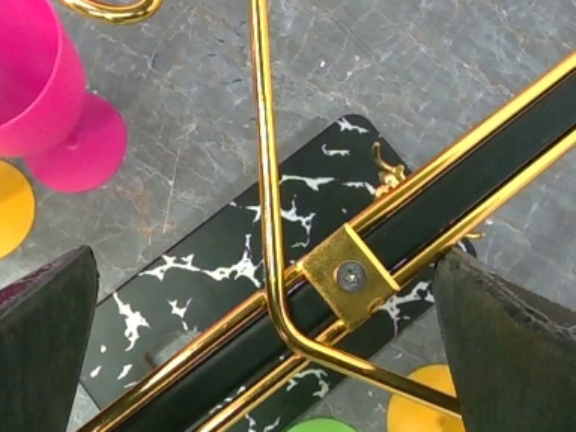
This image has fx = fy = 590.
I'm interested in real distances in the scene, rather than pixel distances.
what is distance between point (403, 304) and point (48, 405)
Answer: 0.309 meters
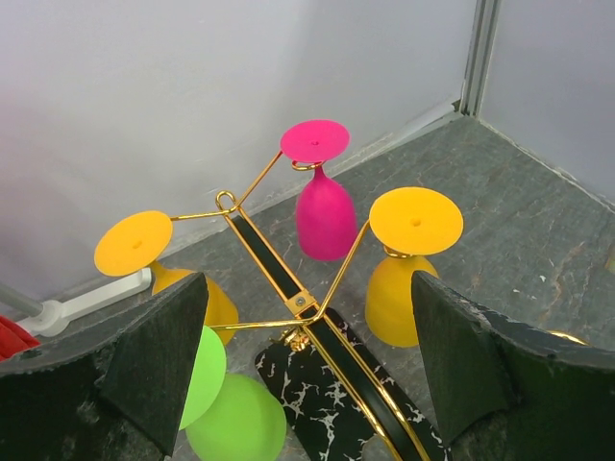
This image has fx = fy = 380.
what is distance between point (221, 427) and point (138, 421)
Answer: 0.235 meters
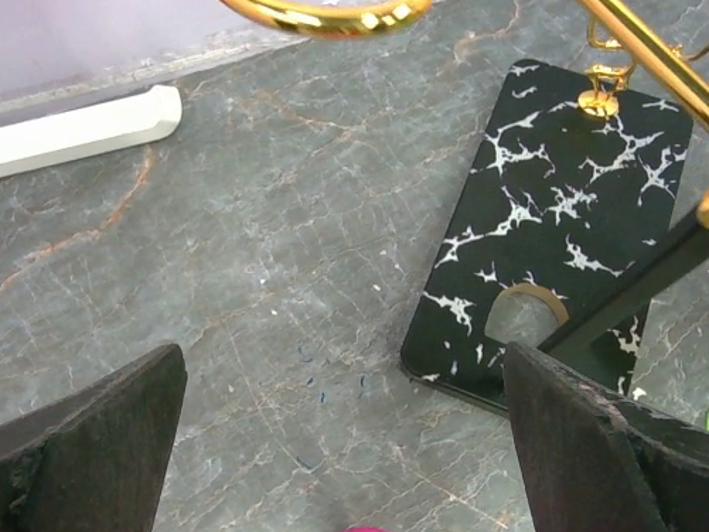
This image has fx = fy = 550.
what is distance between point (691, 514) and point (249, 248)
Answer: 0.351 meters
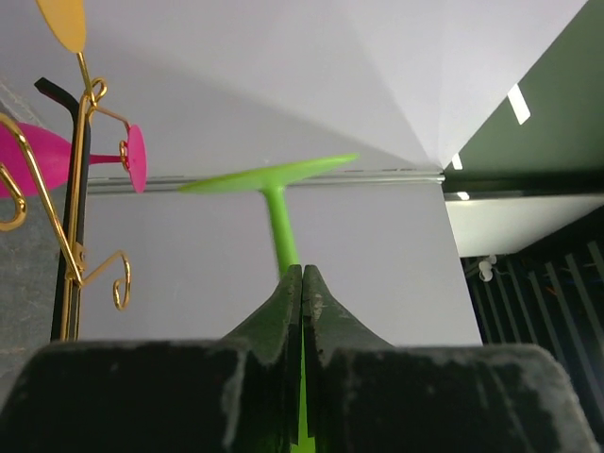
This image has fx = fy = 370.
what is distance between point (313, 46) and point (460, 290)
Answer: 0.668 meters
